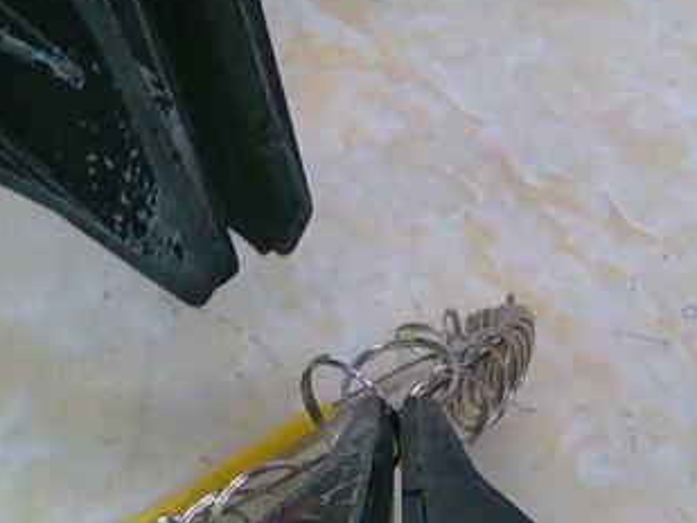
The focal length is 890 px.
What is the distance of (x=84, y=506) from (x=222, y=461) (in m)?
0.038

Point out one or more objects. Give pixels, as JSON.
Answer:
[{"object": "keyring", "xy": [463, 364]}]

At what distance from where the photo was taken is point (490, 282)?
0.993 ft

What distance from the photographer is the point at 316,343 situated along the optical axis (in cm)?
28.0

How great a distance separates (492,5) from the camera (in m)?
0.386

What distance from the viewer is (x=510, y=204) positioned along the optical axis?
1.065ft

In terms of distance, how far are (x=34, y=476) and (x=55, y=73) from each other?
14.7cm

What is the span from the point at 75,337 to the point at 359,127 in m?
0.129

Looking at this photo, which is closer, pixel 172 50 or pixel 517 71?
pixel 172 50

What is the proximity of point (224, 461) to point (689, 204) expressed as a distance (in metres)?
0.206

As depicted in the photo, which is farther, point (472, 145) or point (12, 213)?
point (472, 145)

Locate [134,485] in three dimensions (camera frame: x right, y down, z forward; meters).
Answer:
(-0.059, 0.062, 0.247)

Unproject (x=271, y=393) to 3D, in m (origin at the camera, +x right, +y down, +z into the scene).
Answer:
(-0.023, 0.040, 0.268)

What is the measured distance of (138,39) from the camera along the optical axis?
0.127 metres

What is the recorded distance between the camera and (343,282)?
0.964ft

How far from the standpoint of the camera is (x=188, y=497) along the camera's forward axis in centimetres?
24.7

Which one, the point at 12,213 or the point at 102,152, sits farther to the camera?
the point at 12,213

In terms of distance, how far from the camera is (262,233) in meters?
0.153
